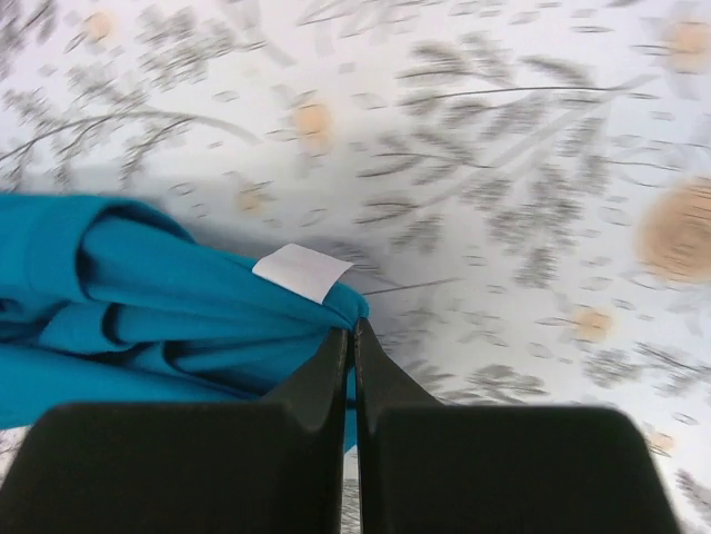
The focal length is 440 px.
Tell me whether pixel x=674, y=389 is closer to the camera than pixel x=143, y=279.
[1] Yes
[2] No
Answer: [2]
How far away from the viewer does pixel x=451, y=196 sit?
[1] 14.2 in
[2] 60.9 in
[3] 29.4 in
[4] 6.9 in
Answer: [4]
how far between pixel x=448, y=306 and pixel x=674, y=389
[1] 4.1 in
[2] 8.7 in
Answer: [1]
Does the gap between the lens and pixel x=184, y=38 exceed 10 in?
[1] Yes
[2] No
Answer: [2]
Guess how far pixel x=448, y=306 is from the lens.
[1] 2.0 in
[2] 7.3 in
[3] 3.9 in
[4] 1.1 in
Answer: [2]
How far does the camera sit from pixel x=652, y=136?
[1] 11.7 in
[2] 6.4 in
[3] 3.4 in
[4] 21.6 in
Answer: [2]
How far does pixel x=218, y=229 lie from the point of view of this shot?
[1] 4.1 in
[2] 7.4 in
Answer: [2]
